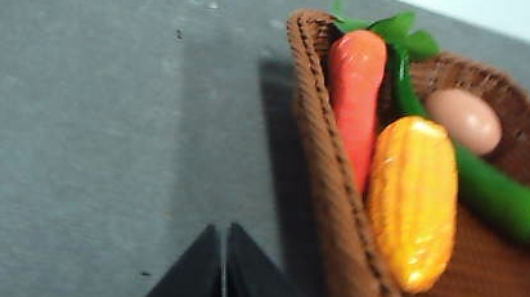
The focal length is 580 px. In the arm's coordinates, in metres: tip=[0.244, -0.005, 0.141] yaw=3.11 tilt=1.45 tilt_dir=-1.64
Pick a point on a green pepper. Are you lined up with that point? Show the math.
Green pepper: at (503, 199)
Going straight down, the gripper lands: below the image
Error right in the image ≈ 0.206 m
Error up in the image ≈ 0.198 m
Image right, in the arm's axes = (cos(yaw), sin(yaw)) = (cos(3.11), sin(3.11)) = (-1.000, 0.032)
Image up, in the arm's axes = (-sin(yaw), cos(yaw)) = (-0.032, -1.000)
Move = error right · image right + error up · image up = 0.206 · (-1.000, 0.032) + 0.198 · (-0.032, -1.000) = (-0.212, -0.191) m
Target = tip + move = (0.244, -0.005) + (-0.212, -0.191) = (0.032, -0.196) m
Length of the move = √((-0.212)² + (-0.191)²) = 0.285 m
Lined up (within 0.02 m)? 0.285 ≥ 0.02, so no
